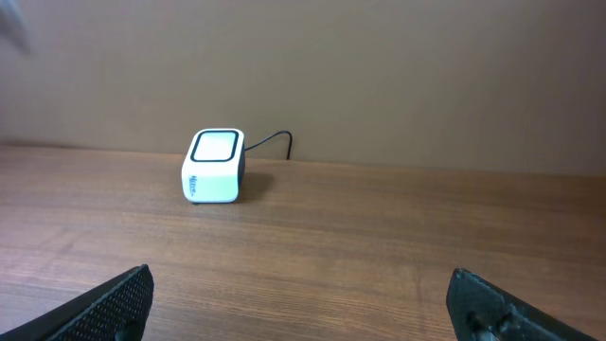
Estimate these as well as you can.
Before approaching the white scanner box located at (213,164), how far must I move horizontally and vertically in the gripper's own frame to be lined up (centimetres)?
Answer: left by 13.9 centimetres, down by 12.2 centimetres
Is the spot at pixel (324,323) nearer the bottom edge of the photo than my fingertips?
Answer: yes
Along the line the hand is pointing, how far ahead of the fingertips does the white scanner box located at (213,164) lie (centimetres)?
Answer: 36.9 centimetres
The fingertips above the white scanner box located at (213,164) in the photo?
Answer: no
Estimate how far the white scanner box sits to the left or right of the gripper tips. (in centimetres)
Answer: left by 13.9 centimetres
